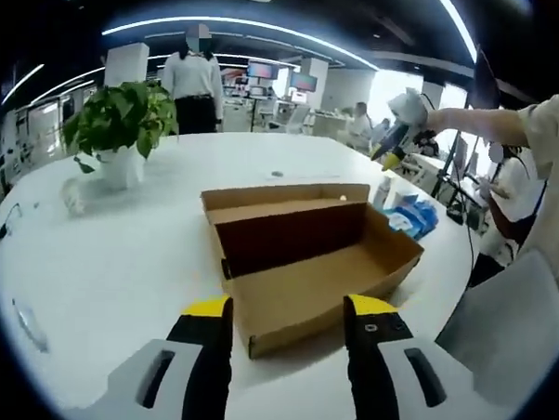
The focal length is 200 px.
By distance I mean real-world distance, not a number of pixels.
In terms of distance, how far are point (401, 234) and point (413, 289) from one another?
12.0 centimetres

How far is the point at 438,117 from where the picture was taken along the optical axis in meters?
0.293

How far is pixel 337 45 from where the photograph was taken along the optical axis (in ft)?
11.499

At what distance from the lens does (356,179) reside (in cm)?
69.8

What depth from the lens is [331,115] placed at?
12.222 ft

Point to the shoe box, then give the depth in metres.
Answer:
(306, 259), 0.332 metres

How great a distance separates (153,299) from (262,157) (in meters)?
0.625

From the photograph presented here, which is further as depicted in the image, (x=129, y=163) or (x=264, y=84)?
(x=264, y=84)

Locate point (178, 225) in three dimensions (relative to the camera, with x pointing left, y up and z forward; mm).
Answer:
(203, -30, 356)

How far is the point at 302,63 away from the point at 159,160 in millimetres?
6917

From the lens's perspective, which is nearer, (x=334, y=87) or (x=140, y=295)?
(x=140, y=295)

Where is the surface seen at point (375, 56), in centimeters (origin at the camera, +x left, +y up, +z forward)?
(-241.9, 401.0, 343.6)

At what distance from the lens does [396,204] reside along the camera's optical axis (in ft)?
1.696

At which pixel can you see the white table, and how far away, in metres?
(125,259), 0.255 metres

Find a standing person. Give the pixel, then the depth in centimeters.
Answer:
(192, 83), 110.0 centimeters

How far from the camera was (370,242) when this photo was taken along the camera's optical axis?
0.358 meters

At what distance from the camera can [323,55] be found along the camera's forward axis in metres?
4.551

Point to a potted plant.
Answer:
(121,124)

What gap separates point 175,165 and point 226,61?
6.722m

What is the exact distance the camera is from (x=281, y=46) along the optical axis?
4.372 meters

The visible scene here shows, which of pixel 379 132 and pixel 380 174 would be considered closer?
pixel 380 174
